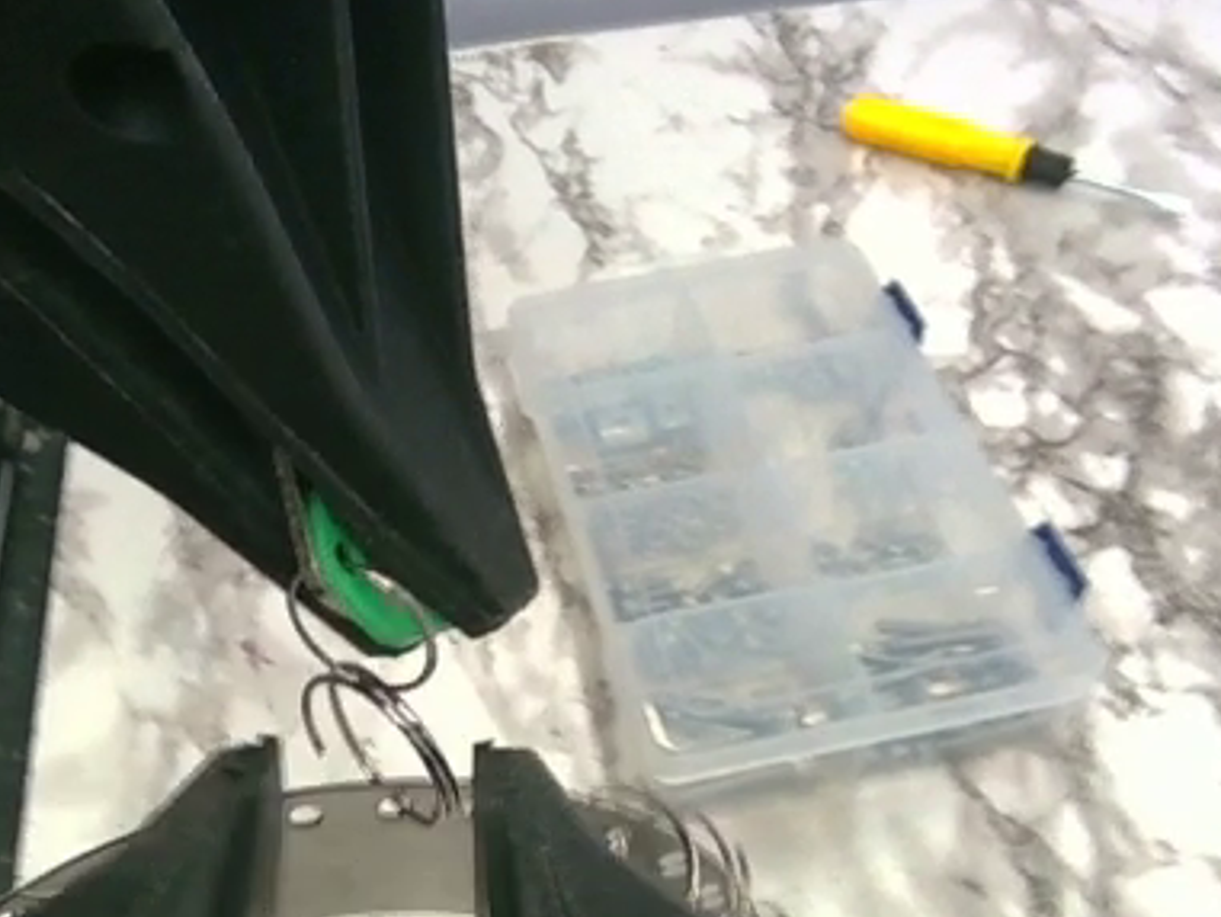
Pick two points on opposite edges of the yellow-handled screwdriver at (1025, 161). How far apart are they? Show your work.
Real size ≈ 14.7 cm
Edges: (845, 113), (1182, 204)
Size in pixels = √((1182 − 845)² + (204 − 113)²) = 349 px
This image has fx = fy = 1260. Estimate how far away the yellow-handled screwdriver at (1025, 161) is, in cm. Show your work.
Distance = focal length × real size ÷ size in pixels = 1260 × 14.7 ÷ 349 = 53.1 cm
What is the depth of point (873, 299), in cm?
45.2
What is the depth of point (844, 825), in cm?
37.8
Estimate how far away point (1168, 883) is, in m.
0.358
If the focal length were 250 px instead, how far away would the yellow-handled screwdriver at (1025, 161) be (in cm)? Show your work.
Distance = focal length × real size ÷ size in pixels = 250 × 14.7 ÷ 349 = 10.5 cm
